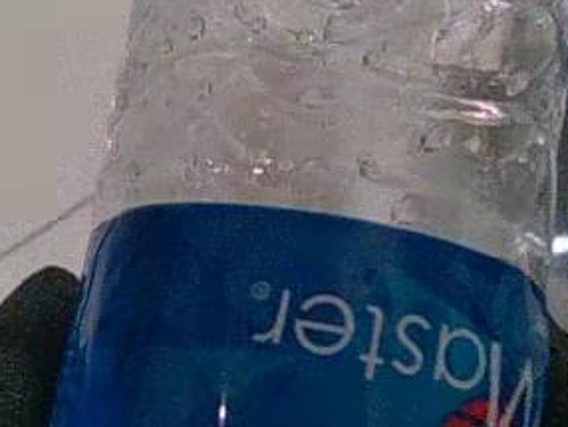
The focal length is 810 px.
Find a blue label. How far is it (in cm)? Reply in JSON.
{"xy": [324, 290], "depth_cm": 6.9}
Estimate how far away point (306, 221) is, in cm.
7.1
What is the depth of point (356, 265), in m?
0.069
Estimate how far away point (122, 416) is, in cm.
7.0
